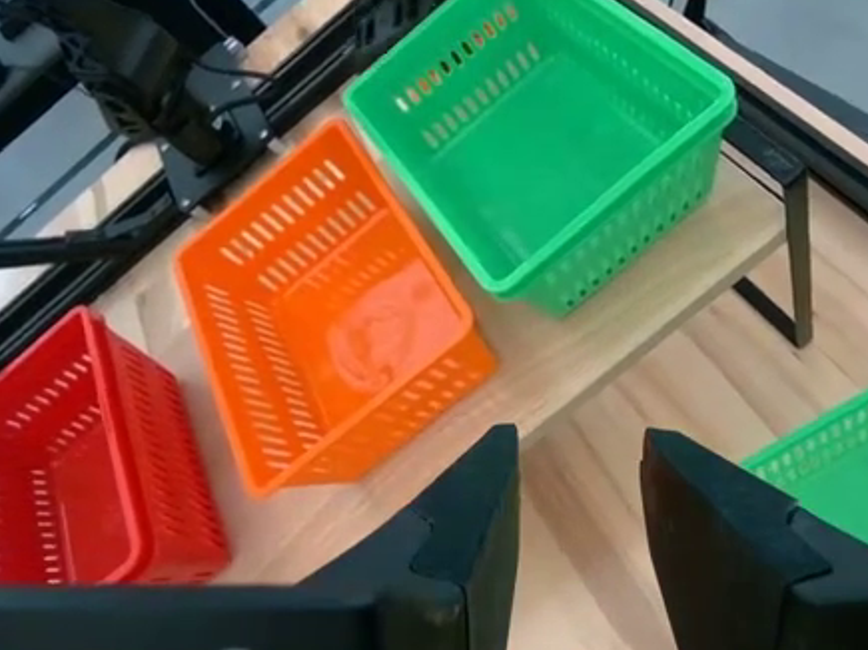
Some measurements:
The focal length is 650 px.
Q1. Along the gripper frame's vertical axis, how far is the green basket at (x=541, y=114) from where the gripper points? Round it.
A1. It's 2 inches up.

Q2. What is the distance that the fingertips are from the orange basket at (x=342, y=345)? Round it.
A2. 10 inches in a straight line.

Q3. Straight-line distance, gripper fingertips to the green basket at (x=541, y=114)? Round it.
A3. It measures 10 inches.

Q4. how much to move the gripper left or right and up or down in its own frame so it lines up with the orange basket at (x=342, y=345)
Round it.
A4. It's 4 inches left and 3 inches down.

